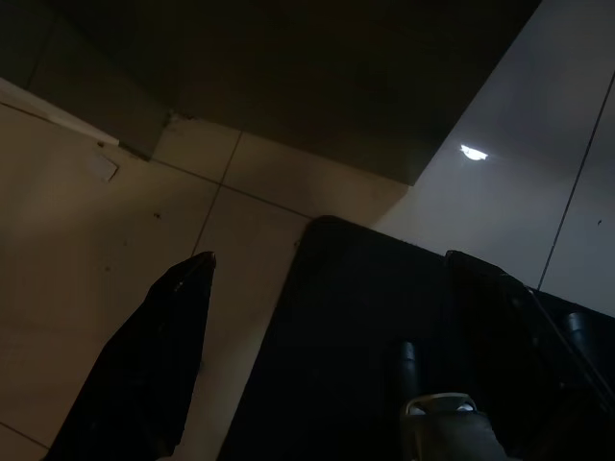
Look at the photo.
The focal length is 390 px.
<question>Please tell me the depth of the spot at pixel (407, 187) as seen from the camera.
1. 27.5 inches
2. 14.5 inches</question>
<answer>1.</answer>
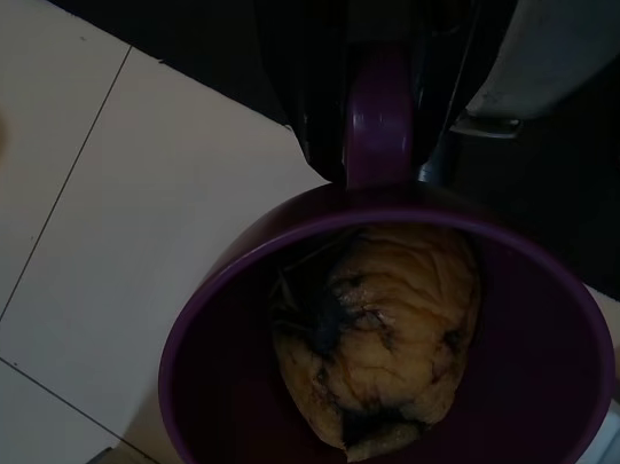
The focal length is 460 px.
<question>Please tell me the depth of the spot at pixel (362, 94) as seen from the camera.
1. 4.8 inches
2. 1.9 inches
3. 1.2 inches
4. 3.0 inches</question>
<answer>4.</answer>
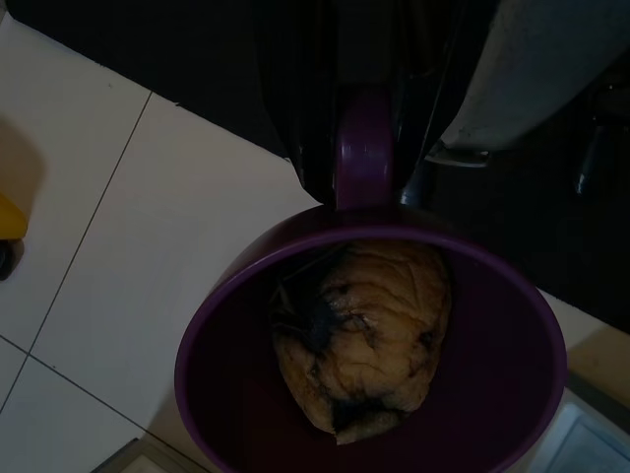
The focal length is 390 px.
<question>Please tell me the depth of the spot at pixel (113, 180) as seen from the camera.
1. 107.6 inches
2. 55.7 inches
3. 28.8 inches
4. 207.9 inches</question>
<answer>3.</answer>
